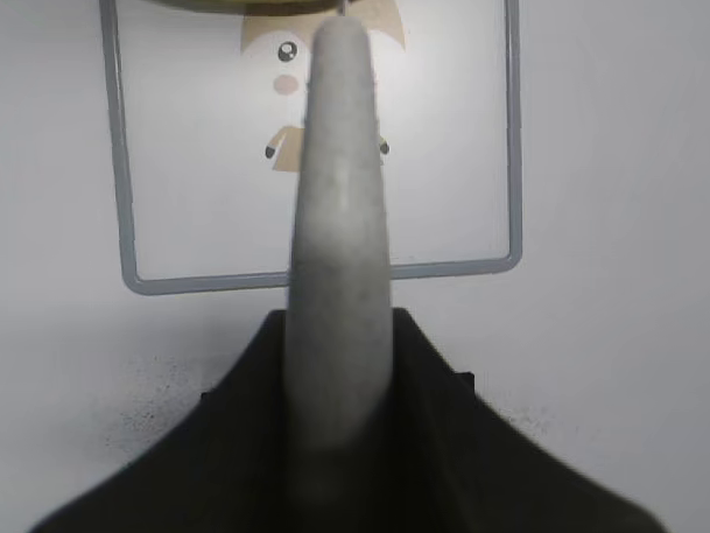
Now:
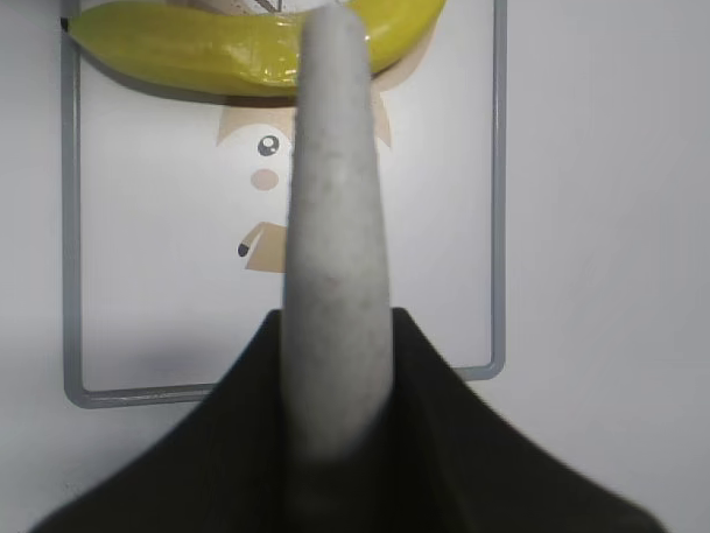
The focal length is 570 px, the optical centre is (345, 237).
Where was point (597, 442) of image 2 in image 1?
[619, 330]
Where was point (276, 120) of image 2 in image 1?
[294, 27]
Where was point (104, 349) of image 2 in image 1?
[153, 243]
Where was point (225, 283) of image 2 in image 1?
[255, 183]
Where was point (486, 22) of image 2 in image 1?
out of view
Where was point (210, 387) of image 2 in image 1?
[247, 277]
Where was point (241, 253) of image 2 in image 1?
[268, 155]
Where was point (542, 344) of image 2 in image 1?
[561, 236]
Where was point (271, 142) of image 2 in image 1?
[289, 49]
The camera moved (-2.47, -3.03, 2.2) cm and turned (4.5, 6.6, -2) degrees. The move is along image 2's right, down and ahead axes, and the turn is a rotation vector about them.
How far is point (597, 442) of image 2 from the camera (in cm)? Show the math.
In image 1: (619, 330)
Lens distortion: small
With the camera's turn undone = (619, 330) rotated by (-4.5, -6.6, 2) degrees = (542, 379)
Parallax in y = 379 - 442 = -63 px
Pixels from centre = 379 - 237 = 142 px
Depth = (focal length * move down - pixels from centre * move ahead) / parallax = (570 * (-3.03) - 142 * 2.2) / (-63) = (-1727.1 - 312.4) / (-63) = -2039.5 / (-63) = 32.4 cm
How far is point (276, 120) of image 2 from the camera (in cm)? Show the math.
In image 1: (294, 27)
Lens distortion: small
With the camera's turn undone = (294, 27) rotated by (-4.5, -6.6, 2) degrees = (236, 71)
Parallax in y = 71 - 120 = -49 px
Pixels from centre = 71 - 237 = -166 px
Depth = (focal length * move down - pixels from centre * move ahead) / parallax = (570 * (-3.03) - (-166) * 2.2) / (-49) = (-1727.1 - (-365.2)) / (-49) = -1361.9 / (-49) = 27.8 cm
